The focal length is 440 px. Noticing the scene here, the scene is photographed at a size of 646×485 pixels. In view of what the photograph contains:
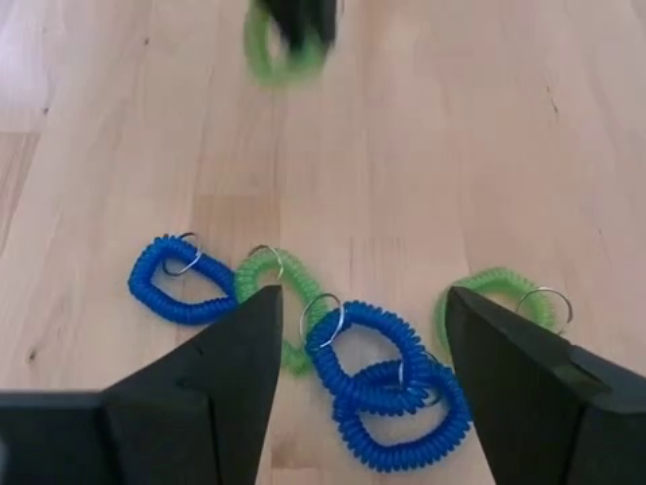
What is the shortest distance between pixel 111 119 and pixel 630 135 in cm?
30.7

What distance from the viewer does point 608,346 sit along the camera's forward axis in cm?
20.4

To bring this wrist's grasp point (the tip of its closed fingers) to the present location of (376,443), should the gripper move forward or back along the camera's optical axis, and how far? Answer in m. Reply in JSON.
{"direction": "forward", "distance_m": 0.070}

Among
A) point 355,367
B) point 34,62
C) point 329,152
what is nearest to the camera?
point 355,367

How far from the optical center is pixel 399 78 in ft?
0.889

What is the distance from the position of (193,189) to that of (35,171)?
0.090 metres

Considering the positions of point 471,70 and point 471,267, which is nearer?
point 471,267

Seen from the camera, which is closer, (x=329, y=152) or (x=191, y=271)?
(x=191, y=271)

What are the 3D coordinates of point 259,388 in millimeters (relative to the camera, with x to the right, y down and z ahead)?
(-13, 30, 88)

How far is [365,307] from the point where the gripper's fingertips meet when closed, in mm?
88

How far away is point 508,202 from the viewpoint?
235mm

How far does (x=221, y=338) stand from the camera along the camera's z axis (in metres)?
0.076

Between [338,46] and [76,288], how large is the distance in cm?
21.1

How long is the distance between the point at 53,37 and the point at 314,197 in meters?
0.211

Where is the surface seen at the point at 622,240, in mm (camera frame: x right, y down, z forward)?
(157, -1, 227)

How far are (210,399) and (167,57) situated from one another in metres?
0.270

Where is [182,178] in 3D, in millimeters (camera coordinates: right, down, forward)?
(-77, -35, 238)

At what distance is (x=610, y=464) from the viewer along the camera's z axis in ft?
0.175

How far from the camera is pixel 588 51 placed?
283 millimetres

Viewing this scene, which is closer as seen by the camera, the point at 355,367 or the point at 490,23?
the point at 355,367

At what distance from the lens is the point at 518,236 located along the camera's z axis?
8.95 inches

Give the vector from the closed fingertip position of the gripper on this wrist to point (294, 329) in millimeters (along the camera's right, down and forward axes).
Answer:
(-24, 22, 94)

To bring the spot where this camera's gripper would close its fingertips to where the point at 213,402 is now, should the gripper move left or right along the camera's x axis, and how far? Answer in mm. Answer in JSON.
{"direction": "left", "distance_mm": 26}

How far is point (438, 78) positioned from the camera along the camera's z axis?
0.891 ft

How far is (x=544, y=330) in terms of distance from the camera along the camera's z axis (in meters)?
0.081

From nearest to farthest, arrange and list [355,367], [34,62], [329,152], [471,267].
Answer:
[355,367] → [471,267] → [329,152] → [34,62]
